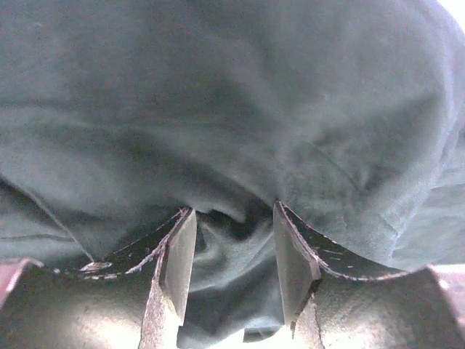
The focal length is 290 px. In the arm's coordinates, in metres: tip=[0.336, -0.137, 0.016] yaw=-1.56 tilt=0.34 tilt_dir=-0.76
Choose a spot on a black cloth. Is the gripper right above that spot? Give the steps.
Black cloth: pixel (232, 239)
Where the gripper would land: (233, 211)
Offset right in the image ~ -0.003 m
Offset up in the image ~ -0.006 m
Image right, in the arm's axes = (cos(yaw), sin(yaw)) = (cos(-1.56), sin(-1.56)) = (0.011, -1.000)
Image up, in the arm's axes = (-sin(yaw), cos(yaw)) = (1.000, 0.011)
Move = offset right * image right + offset up * image up = -0.003 * (0.011, -1.000) + (-0.006) * (1.000, 0.011) = (-0.006, 0.003) m
Goal = tip + move = (0.336, -0.137) + (-0.006, 0.003) = (0.330, -0.134) m
Distance to move = sqrt((-0.006)**2 + 0.003**2) = 0.007 m
Lined up (within 0.02 m)? 0.007 < 0.02, so yes
